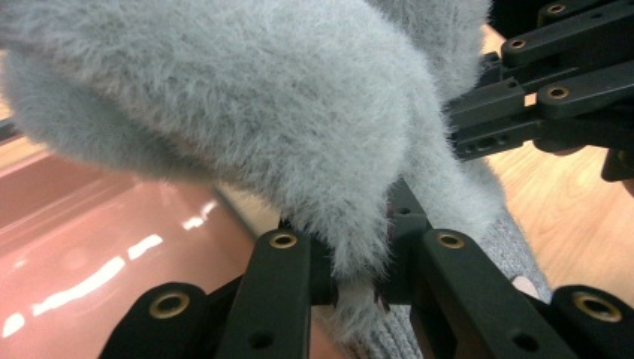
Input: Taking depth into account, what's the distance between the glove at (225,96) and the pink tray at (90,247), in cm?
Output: 24.3 cm
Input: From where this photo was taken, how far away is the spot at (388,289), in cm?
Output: 8.3 cm
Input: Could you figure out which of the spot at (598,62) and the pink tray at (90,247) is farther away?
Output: the pink tray at (90,247)
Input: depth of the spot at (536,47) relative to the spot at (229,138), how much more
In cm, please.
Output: 3.6 cm
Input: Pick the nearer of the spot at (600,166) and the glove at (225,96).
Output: the glove at (225,96)
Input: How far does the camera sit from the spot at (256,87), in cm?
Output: 7.6 cm
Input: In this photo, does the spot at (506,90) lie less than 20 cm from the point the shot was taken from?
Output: yes
